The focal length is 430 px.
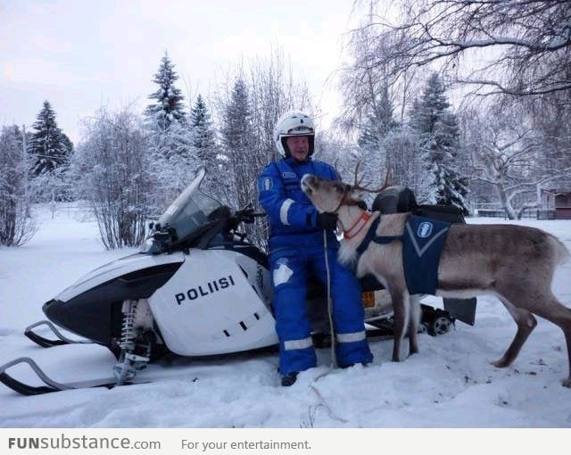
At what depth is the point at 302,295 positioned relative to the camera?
2.90 meters

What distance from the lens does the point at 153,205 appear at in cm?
1033

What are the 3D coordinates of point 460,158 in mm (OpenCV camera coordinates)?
(6867, -2708, 16906)

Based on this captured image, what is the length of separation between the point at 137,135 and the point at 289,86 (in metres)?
5.49

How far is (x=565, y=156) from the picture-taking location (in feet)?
25.1

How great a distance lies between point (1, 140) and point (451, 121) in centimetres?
899

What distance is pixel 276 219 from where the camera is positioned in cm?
320

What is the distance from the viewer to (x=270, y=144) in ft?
20.7

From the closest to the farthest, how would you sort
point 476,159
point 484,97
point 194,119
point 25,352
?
point 25,352 → point 484,97 → point 194,119 → point 476,159

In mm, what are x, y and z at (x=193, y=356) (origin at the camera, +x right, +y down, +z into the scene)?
(-644, 898, 3008)

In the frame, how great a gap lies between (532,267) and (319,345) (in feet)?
5.27

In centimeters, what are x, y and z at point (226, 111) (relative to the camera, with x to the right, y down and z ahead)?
(-93, -182, 679)

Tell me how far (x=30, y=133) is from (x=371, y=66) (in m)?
4.78

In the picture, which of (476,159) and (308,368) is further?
(476,159)

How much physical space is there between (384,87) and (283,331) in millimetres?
4883

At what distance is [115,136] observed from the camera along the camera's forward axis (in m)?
10.4

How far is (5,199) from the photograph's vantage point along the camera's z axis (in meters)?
9.45

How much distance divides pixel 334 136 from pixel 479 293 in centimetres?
557

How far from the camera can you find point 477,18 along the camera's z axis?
5.54m

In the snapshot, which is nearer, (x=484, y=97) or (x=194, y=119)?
(x=484, y=97)

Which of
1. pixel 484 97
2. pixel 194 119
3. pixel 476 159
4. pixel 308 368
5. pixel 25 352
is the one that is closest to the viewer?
pixel 308 368

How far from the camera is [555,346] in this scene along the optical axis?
3.16 m

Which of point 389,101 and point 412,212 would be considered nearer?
point 412,212
